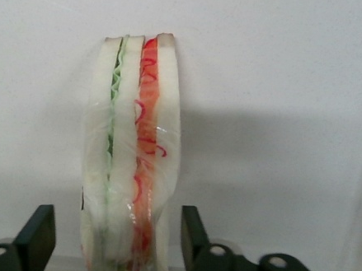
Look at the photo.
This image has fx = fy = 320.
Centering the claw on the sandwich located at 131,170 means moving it 1 cm right and 3 cm up.
